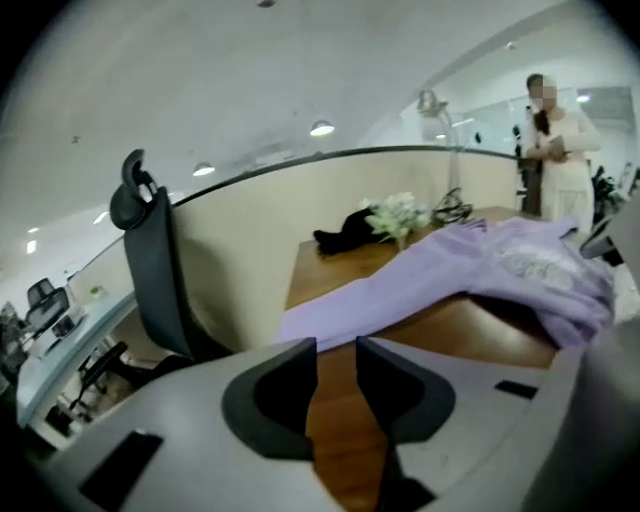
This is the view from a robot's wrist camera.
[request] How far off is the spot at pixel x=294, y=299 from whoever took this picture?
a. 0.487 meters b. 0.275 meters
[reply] b. 0.275 meters
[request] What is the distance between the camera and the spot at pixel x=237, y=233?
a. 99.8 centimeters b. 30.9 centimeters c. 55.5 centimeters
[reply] c. 55.5 centimeters
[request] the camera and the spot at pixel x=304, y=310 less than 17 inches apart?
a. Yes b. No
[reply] a. Yes
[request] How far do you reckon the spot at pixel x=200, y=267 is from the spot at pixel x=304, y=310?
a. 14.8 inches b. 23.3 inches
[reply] b. 23.3 inches
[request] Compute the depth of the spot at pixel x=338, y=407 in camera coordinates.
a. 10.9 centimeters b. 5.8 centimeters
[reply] a. 10.9 centimeters
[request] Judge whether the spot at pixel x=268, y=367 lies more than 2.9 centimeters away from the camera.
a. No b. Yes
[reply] b. Yes
